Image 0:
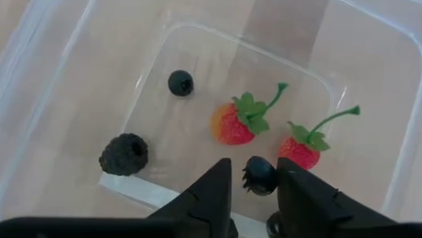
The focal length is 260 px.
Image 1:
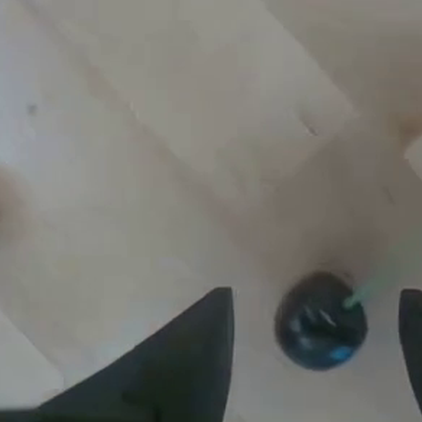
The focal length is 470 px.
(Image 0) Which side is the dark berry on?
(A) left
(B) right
A
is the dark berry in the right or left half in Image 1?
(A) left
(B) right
B
